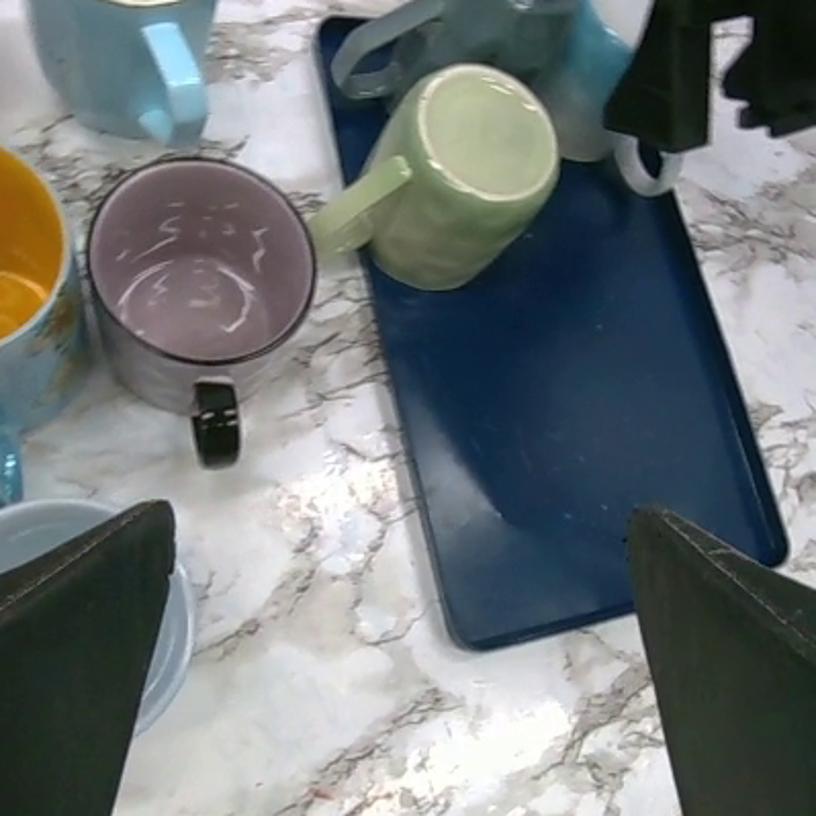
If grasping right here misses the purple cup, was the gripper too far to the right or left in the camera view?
right
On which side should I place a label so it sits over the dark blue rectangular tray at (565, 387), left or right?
right
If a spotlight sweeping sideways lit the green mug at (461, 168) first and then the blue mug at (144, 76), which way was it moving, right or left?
left
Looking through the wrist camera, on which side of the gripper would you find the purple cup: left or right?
left
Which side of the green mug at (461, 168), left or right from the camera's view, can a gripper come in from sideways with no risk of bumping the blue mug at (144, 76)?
right
